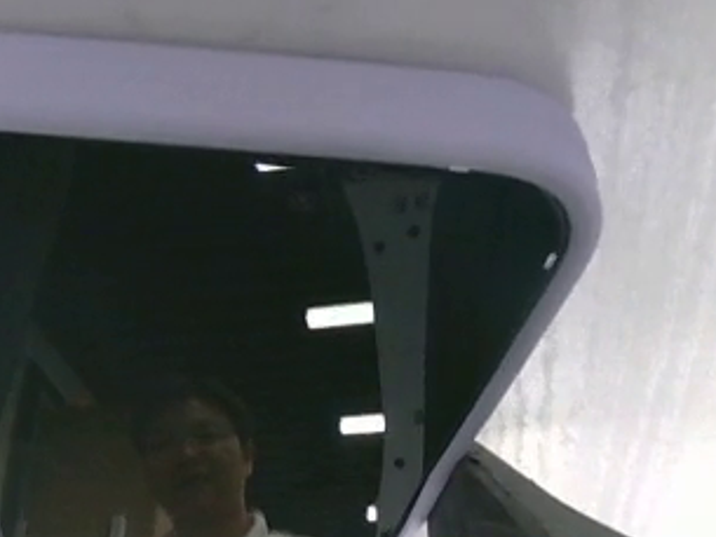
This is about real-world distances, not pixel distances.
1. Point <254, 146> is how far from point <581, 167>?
3.1 centimetres.
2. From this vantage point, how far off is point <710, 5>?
9.2 centimetres.
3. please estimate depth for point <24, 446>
12.5 centimetres.
